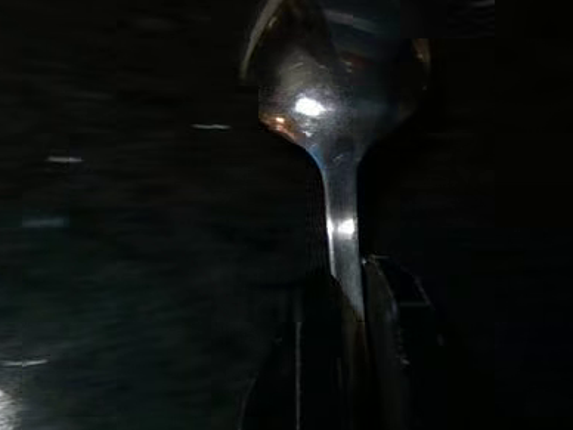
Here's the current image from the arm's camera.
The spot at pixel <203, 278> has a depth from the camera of 11.5 cm.
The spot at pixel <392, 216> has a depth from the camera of 11.6 cm.
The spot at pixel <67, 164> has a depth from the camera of 12.6 cm.
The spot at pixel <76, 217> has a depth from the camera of 12.2 cm.
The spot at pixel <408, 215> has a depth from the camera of 11.8 cm.
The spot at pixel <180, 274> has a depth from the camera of 12.0 cm.
